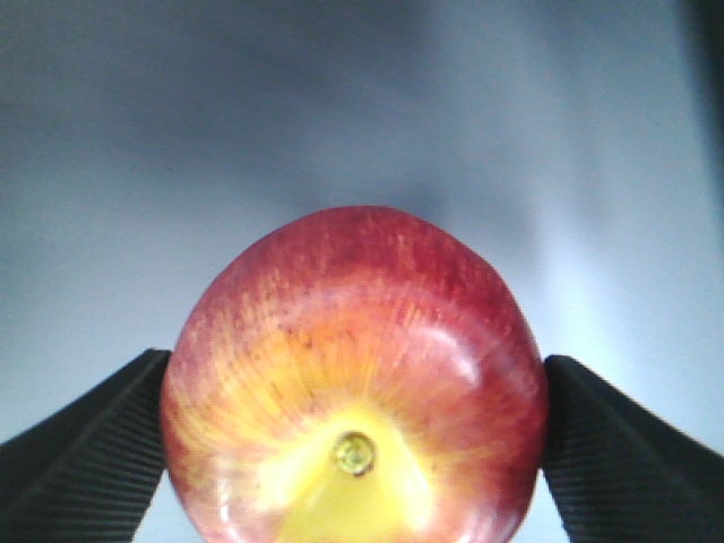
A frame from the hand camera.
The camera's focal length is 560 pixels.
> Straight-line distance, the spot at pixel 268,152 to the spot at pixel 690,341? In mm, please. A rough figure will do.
Estimated: 192 millimeters.
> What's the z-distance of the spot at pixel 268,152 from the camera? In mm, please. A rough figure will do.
Somewhere near 261 millimeters.
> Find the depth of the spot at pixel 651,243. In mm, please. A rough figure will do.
Around 223 millimeters.
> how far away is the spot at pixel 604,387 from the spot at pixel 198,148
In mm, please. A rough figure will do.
About 223 millimeters, straight-line.
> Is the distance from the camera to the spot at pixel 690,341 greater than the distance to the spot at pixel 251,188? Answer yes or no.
No.
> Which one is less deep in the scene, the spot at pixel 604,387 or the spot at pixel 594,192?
The spot at pixel 604,387 is in front.
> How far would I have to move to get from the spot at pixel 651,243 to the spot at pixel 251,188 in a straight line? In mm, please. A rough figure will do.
I get 175 millimeters.
